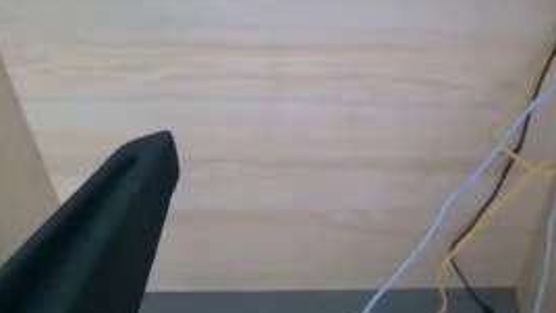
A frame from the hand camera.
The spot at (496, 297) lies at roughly 121.0 centimetres from the camera.
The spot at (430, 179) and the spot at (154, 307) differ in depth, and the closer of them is the spot at (430, 179).
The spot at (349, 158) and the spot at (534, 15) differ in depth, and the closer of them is the spot at (534, 15).
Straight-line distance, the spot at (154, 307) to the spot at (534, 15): 80.7 centimetres.
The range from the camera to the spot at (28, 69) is 95.0 centimetres.
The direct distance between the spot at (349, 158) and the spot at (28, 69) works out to 43.9 centimetres.
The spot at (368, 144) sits 100.8 centimetres from the camera.
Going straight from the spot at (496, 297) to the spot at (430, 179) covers 31.5 centimetres.
